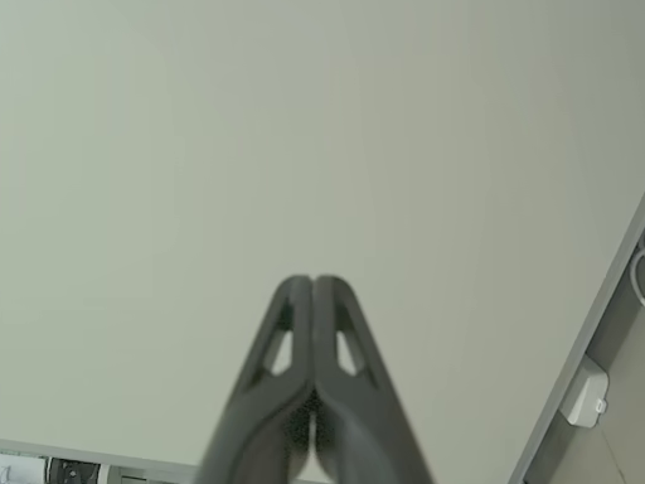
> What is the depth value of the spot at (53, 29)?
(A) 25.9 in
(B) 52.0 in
(A) 25.9 in
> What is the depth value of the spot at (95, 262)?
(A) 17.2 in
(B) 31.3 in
(B) 31.3 in
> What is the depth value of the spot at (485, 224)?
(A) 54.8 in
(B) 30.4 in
(B) 30.4 in
